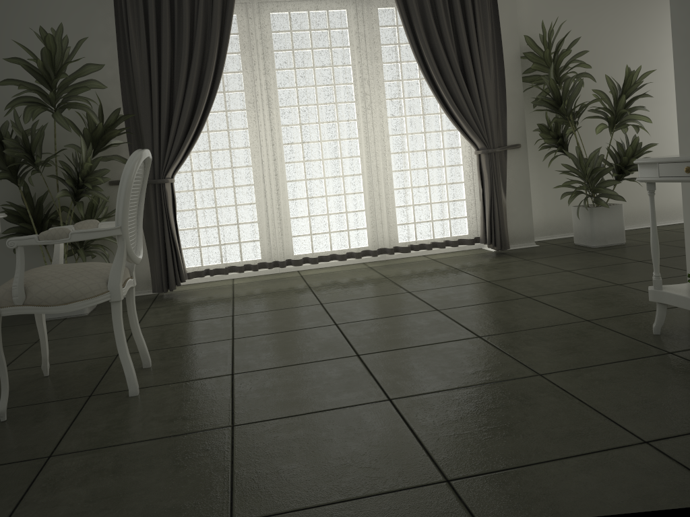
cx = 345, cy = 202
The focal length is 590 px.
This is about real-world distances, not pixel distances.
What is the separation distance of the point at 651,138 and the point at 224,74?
14.3 ft

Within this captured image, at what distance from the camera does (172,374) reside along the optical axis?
2.79 meters

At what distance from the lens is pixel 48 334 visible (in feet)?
12.6

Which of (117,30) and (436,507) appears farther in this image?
(117,30)

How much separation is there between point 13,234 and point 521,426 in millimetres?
3935

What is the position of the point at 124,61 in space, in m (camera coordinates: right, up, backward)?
(-1.76, 1.12, -4.74)

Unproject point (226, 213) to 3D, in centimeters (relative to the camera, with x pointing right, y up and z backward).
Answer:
(-101, -9, -507)

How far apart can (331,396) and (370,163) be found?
309cm

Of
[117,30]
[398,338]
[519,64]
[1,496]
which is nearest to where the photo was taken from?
[1,496]

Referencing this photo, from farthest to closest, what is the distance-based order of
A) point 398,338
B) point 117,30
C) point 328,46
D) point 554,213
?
point 554,213 → point 328,46 → point 117,30 → point 398,338

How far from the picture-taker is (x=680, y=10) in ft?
9.98

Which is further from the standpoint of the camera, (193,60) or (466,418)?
(193,60)

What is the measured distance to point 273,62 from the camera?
16.7 ft

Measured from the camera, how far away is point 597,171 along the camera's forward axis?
5.18 meters

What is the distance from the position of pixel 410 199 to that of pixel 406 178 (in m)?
0.19

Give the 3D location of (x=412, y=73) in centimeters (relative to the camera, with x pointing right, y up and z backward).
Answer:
(60, 115, -530)

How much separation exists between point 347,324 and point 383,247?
1985mm

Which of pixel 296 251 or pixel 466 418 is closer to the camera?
pixel 466 418

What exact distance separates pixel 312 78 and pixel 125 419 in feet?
11.3

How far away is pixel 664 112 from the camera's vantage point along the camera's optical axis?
6.16 metres

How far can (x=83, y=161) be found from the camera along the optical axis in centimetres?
425

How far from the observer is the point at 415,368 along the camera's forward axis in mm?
2559

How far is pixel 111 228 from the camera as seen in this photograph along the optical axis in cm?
247
